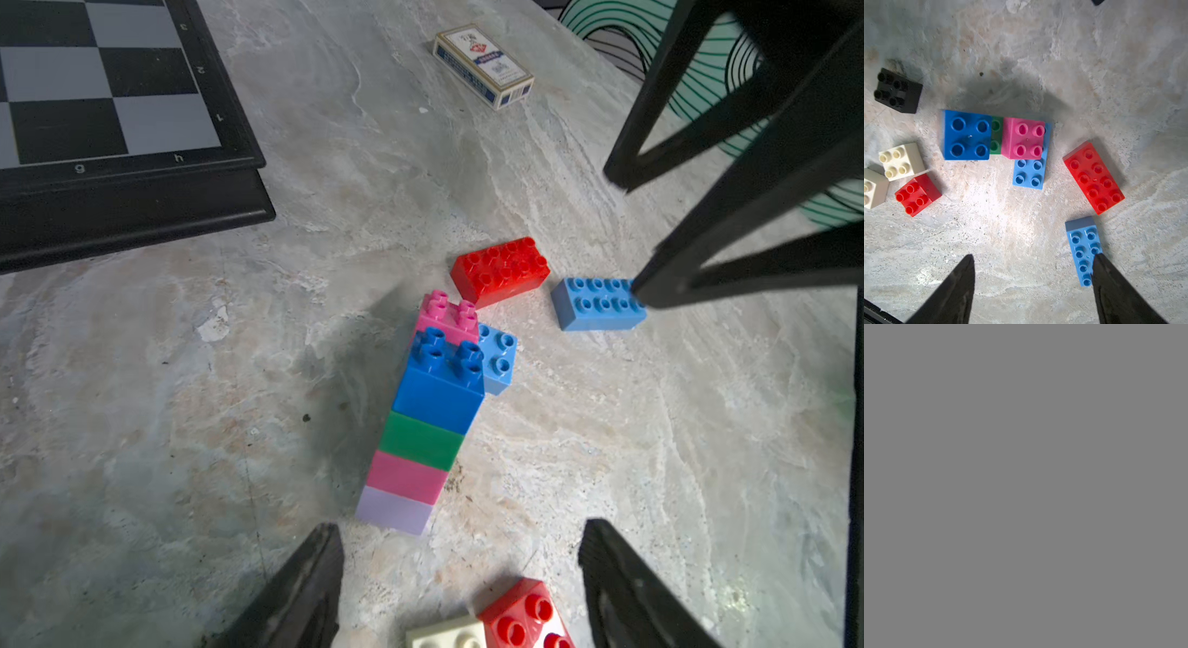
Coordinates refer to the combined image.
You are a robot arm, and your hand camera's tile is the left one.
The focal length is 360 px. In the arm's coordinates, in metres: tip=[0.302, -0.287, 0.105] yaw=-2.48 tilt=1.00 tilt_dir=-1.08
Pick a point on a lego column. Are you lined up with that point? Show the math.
Lego column: at (426, 432)
Where the gripper would land if lowered vertically: (409, 541)
Offset right in the image ~ -0.004 m
Offset up in the image ~ 0.036 m
Image right, in the arm's axes = (cos(yaw), sin(yaw)) = (cos(-2.48), sin(-2.48)) = (-0.789, -0.614)
Image up, in the arm's axes = (-sin(yaw), cos(yaw)) = (0.614, -0.789)
Move = offset right * image right + offset up * image up = -0.004 * (-0.789, -0.614) + 0.036 * (0.614, -0.789) = (0.025, -0.026) m
New position = tip + move = (0.302, -0.287) + (0.025, -0.026) = (0.327, -0.313) m
Length of the move = sqrt(0.025**2 + (-0.026)**2) = 0.036 m
Lined up (within 0.02 m)? 0.036 >= 0.02, so no
